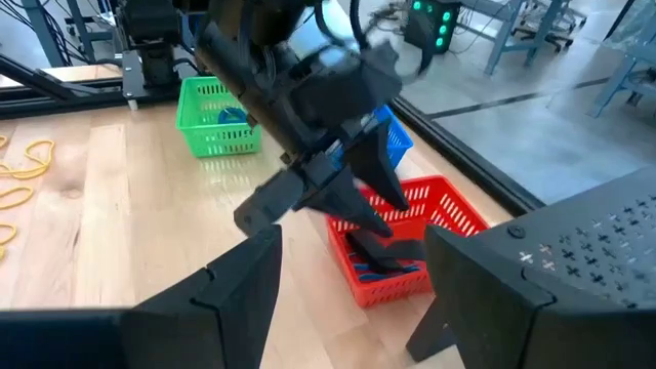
1. How far does the arm still need to advance before the fingertips are even with the red basket at (441, 208)?
25.2 cm
2. Is the red basket at (441, 208) leftward or rightward of the gripper?
Right
3. In gripper-forward terms, how far away is the blue basket at (400, 142) from the tips?
34.3 cm
4. Do I correct left or right to get aligned with the blue basket at (400, 142)?
Right
